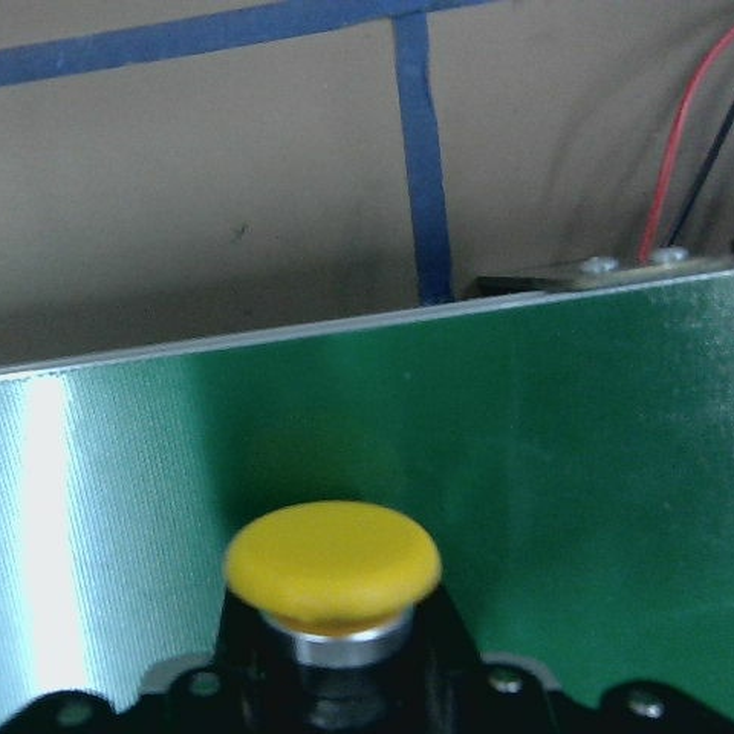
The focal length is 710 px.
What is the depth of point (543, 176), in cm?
20.8
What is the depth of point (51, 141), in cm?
21.1
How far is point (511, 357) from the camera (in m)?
0.145
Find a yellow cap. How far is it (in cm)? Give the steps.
Position in the image: (334, 569)
Edge pixels: (225, 568), (441, 568)
Span in pixels = 441 - 225 = 216 px
True span ≈ 4.3 cm
Distance = focal length × true span / span in pixels = 710 × 4.3 / 216 = 14.1 cm
